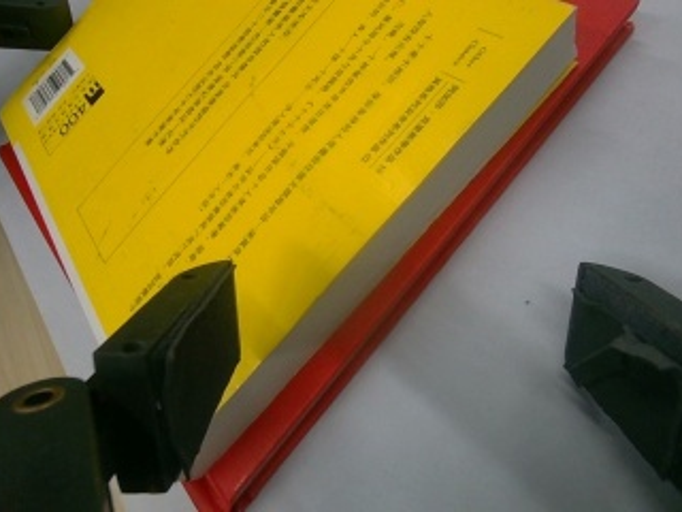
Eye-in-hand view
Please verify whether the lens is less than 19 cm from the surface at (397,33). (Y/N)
Y.

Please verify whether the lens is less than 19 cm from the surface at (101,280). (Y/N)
Y.

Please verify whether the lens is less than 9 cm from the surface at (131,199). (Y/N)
N.

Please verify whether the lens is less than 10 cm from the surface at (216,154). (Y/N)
N.

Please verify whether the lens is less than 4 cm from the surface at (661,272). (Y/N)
N.

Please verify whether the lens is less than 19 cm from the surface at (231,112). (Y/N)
Y.

